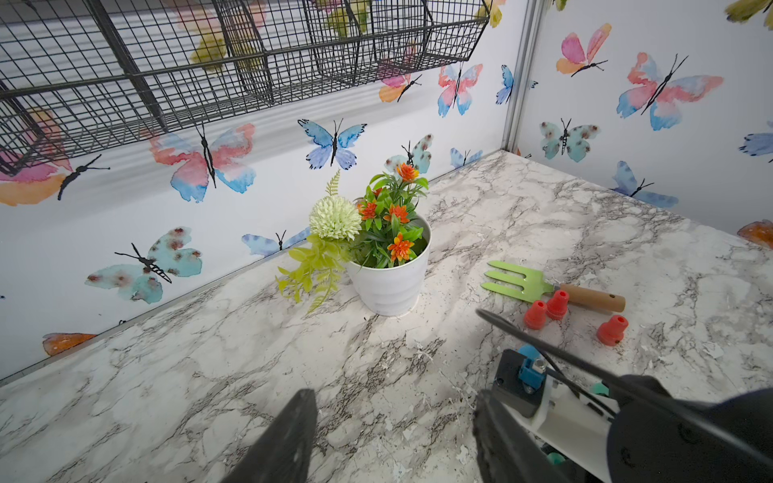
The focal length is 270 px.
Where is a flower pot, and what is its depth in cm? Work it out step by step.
Pixel: (387, 289)
Opposite edges: (361, 298), (429, 251)
Size in the image = √((429 - 361)² + (298 - 251)²) = 83 px
True size ≈ 11.7 cm
Depth = focal length × true size / size in the image = 270 × 11.7 / 83 = 38.1 cm
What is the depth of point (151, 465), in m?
0.29
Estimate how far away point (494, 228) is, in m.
0.55
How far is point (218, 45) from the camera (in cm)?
35.2
